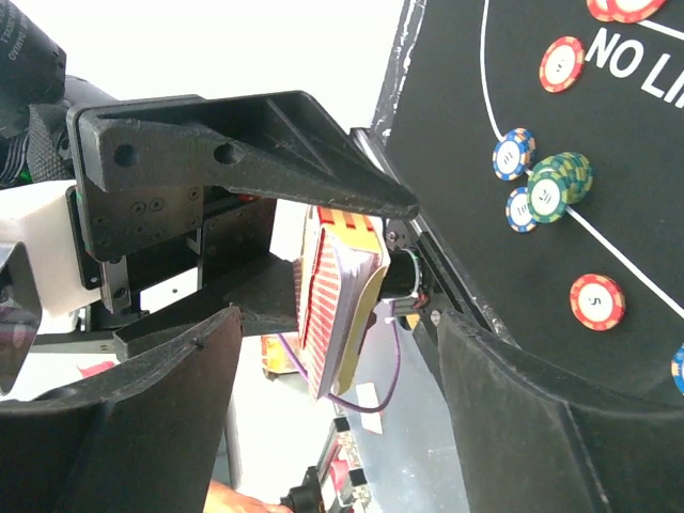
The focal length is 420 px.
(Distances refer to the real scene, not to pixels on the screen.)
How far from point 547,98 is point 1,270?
0.374 metres

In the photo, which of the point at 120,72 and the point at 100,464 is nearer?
the point at 100,464

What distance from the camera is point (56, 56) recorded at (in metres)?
0.184

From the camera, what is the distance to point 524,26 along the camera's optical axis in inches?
14.17

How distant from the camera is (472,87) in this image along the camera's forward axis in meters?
0.429

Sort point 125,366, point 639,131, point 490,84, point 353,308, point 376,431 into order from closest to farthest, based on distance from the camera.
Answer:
point 125,366 → point 353,308 → point 639,131 → point 490,84 → point 376,431

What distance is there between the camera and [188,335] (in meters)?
0.112

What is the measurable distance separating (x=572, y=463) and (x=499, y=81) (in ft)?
1.323

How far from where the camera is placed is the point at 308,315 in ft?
0.589

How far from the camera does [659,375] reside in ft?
0.886

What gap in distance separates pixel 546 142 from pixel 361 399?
22.73 inches

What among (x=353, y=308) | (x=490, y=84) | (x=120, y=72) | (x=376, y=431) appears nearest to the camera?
(x=353, y=308)

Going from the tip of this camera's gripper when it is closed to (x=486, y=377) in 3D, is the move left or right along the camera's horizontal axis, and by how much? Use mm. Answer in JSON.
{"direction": "right", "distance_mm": 35}

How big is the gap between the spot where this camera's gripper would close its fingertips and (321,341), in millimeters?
20

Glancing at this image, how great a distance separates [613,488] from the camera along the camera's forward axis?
5.7 cm

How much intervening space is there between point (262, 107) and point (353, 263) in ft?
0.285

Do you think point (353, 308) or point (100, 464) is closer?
point (100, 464)

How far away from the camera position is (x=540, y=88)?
34.8 centimetres

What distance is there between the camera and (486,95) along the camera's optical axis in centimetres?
41.0

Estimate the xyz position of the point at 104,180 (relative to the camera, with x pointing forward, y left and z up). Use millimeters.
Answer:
(133, 76, 26)

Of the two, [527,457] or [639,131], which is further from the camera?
[639,131]

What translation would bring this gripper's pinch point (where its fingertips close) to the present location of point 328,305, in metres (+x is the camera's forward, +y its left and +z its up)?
(0.007, 0.004, 0.003)

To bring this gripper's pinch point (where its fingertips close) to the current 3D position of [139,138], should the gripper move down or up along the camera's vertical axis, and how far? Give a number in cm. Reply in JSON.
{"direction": "up", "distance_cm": 5.9}

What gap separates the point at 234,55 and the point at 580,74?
46.6 cm

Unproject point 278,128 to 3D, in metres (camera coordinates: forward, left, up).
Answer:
(0.181, 0.028, 0.057)

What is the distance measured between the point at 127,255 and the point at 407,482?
23.26 inches

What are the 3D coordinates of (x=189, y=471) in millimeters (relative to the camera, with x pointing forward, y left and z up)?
(100, 37, -51)
